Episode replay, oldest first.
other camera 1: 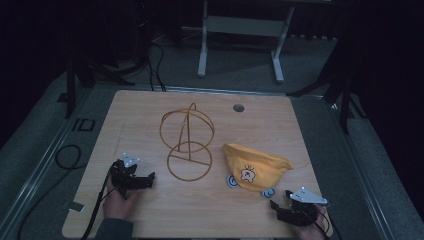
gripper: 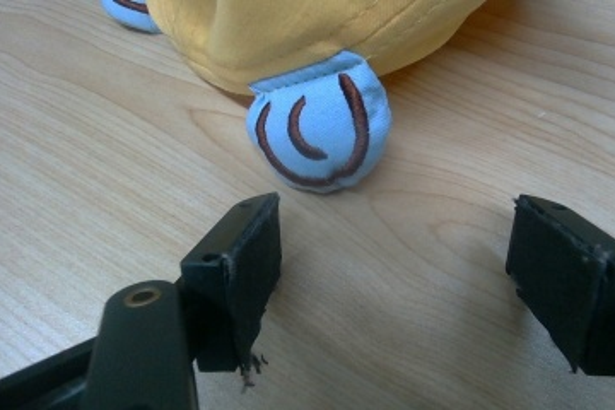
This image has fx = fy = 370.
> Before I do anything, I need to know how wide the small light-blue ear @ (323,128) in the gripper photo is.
Around 40 millimetres across.
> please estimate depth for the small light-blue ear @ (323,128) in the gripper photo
Estimated at 99 millimetres.
